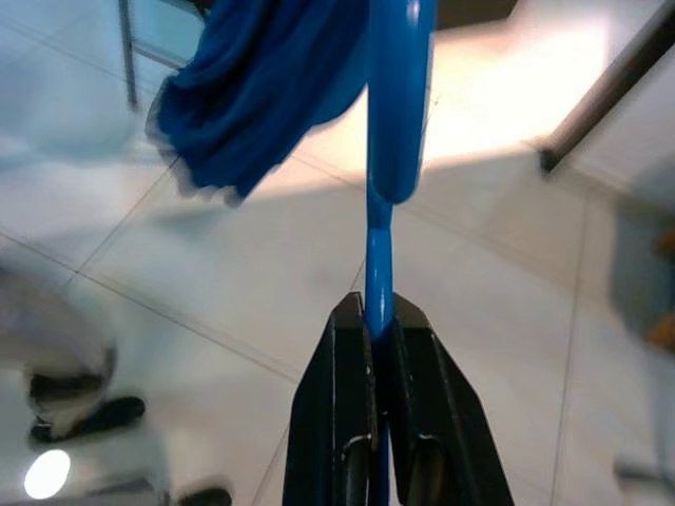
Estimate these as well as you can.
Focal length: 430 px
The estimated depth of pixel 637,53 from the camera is 95.0 cm.
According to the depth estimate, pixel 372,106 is 7.6 cm from the camera.
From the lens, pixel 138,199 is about 98.1 cm away.
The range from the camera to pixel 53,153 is 100.7 cm.
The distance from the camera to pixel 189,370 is 84.0 cm.
